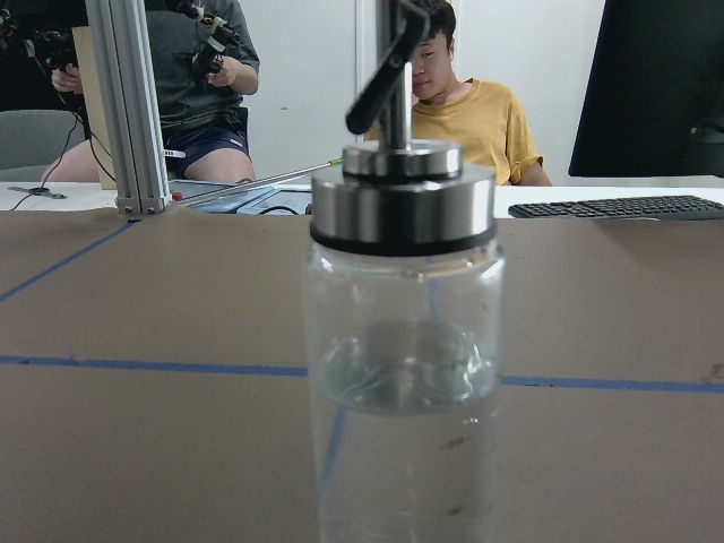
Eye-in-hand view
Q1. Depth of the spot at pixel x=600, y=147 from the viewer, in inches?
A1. ~30.5 inches

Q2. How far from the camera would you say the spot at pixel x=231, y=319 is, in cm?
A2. ~43.0 centimeters

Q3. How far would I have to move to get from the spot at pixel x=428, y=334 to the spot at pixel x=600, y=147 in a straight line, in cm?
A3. ~74.6 centimeters

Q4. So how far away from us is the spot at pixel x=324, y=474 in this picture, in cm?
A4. ~16.7 centimeters

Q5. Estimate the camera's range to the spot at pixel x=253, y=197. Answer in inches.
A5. ~44.9 inches

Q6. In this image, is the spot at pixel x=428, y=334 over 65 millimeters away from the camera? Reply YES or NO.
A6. YES

